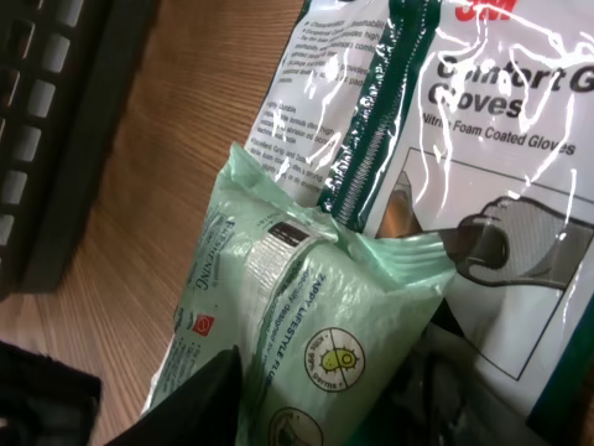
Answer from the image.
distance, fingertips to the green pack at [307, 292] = 2.3 centimeters.
